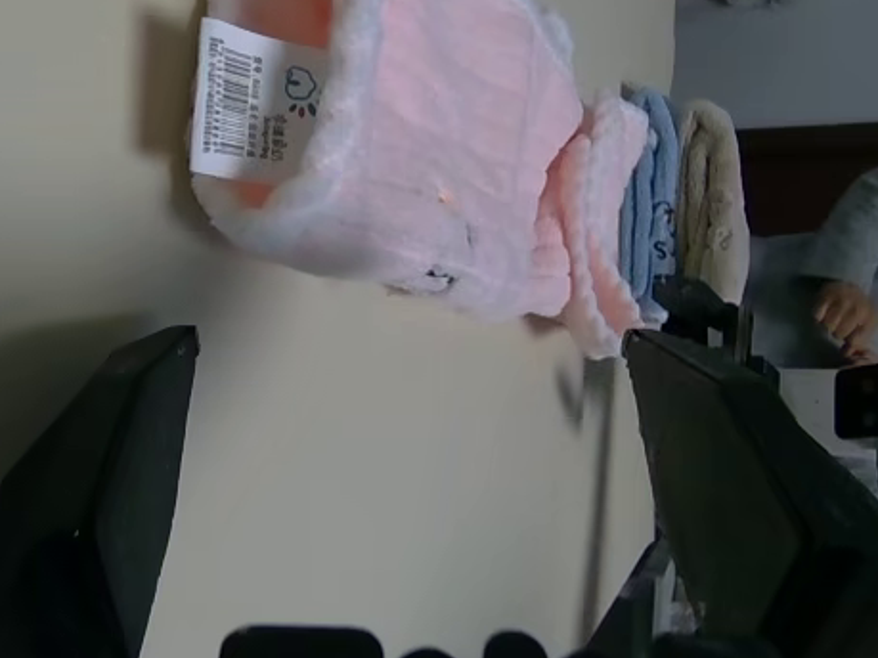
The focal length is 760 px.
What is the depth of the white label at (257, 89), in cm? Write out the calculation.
Physical span ≈ 2.7 cm
Edge pixels: (244, 180), (266, 36)
Span in pixels = √((266 − 244)² + (180 − 36)²) = 146 px
Distance from the camera = focal length × physical span / span in pixels = 760 × 2.7 / 146 = 14.1 cm
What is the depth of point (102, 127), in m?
0.119
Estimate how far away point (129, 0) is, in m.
0.124
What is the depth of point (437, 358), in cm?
25.1
